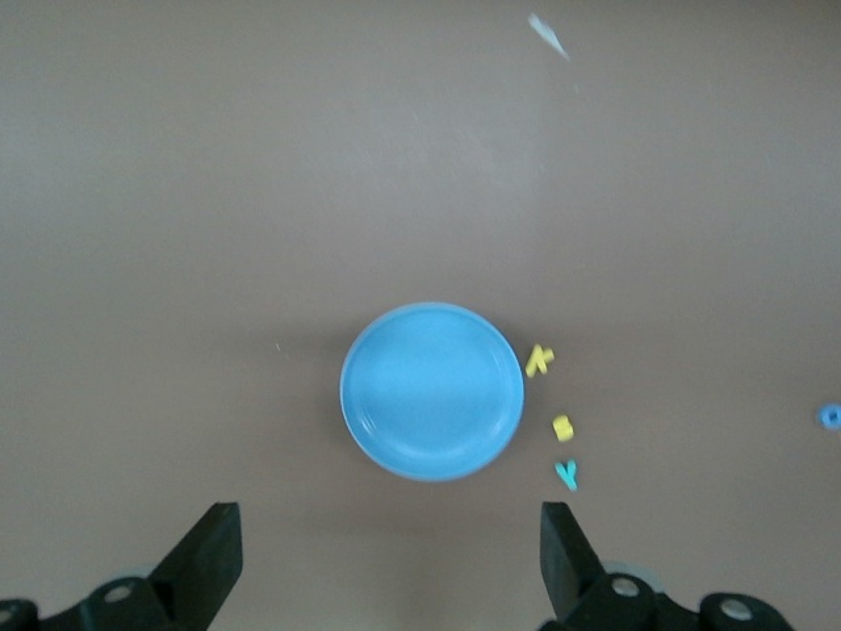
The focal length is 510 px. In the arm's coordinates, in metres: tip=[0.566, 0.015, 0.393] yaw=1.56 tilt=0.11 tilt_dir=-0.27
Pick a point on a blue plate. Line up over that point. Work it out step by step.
Blue plate: pixel (432, 389)
Going straight down, the gripper lands at: (425, 309)
Gap right in the image ~ 0.007 m
Gap up in the image ~ -0.093 m
Image right, in the arm's axes = (cos(yaw), sin(yaw)) = (cos(1.56), sin(1.56)) = (0.011, 1.000)
Image up, in the arm's axes = (-sin(yaw), cos(yaw)) = (-1.000, 0.011)
Move = gap right * image right + gap up * image up = 0.007 * (0.011, 1.000) + (-0.093) * (-1.000, 0.011) = (0.093, 0.006) m
New position = tip + move = (0.566, 0.015) + (0.093, 0.006) = (0.659, 0.021) m
Length of the move = sqrt(0.093**2 + 0.006**2) = 0.093 m
Lined up already (within 0.02 m)? 0.093 >= 0.02, so no
